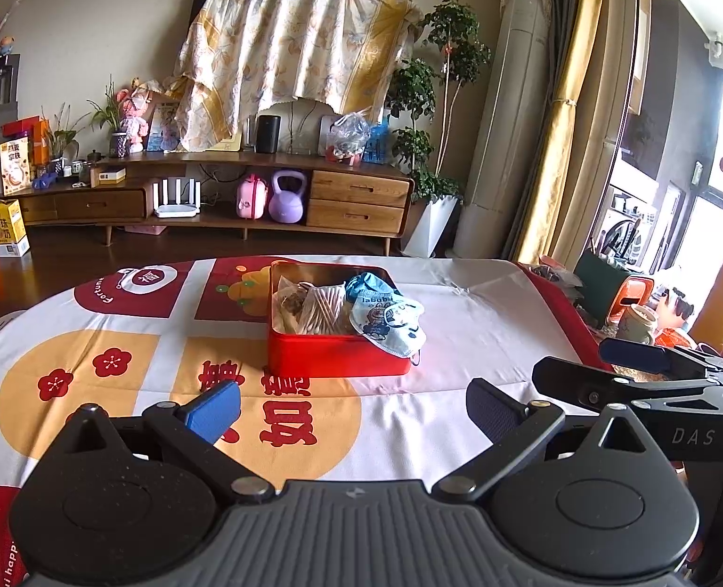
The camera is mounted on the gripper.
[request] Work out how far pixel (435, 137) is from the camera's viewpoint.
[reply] 5.8 feet.
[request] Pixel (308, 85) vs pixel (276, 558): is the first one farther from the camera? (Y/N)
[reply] Y.
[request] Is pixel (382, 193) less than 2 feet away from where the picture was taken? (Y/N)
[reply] N.
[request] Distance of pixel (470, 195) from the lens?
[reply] 6.1 feet.
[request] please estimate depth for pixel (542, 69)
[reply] 4.5 feet.
